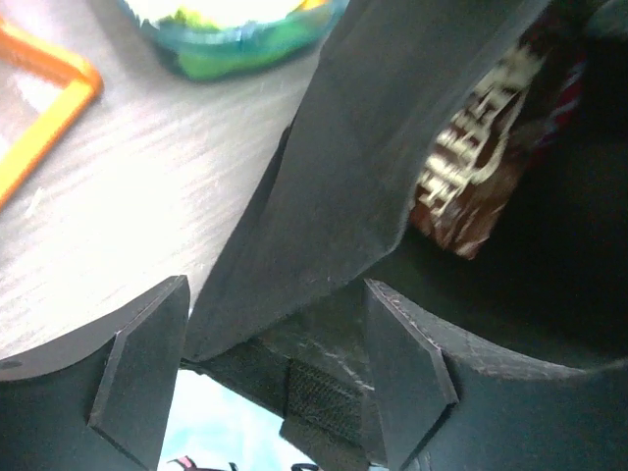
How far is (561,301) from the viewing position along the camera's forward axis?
37.9cm

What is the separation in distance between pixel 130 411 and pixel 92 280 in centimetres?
25.7

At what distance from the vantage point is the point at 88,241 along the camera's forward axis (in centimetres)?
32.4

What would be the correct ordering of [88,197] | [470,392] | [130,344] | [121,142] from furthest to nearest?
[121,142]
[88,197]
[130,344]
[470,392]

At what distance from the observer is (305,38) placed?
379mm

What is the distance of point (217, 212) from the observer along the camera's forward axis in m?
0.360

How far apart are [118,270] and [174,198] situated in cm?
7.6

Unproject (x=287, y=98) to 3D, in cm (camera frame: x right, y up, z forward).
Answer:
(-2.7, 13.8, 42.7)

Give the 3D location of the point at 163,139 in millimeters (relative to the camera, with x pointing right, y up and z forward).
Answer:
(-138, 87, 376)

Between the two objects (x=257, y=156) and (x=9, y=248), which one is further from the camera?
(x=257, y=156)

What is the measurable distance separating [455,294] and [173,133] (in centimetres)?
28.8

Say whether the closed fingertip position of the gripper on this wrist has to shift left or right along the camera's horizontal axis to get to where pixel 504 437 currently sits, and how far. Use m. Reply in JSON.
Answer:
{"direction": "right", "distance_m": 0.041}

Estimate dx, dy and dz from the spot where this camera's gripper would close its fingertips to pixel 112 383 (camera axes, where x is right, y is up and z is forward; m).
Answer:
(-0.025, -0.011, -0.068)

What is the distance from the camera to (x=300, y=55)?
0.454 m

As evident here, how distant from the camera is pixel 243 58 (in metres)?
0.360

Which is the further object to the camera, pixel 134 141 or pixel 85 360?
pixel 134 141

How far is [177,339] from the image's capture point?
133 millimetres

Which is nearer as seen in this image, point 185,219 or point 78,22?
point 185,219

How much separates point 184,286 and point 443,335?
8.7 cm

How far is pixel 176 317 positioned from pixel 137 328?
3.6 cm

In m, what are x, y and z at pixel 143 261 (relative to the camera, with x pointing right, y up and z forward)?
(-0.136, -0.021, 0.328)

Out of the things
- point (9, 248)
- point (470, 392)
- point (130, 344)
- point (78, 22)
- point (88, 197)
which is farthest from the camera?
point (78, 22)

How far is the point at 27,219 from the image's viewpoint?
1.049ft

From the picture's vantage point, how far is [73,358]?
0.075 metres

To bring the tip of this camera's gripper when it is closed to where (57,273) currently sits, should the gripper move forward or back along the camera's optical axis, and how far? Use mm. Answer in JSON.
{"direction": "forward", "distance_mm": 161}

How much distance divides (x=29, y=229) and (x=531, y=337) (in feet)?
1.371

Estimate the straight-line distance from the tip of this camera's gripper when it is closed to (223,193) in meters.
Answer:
0.236
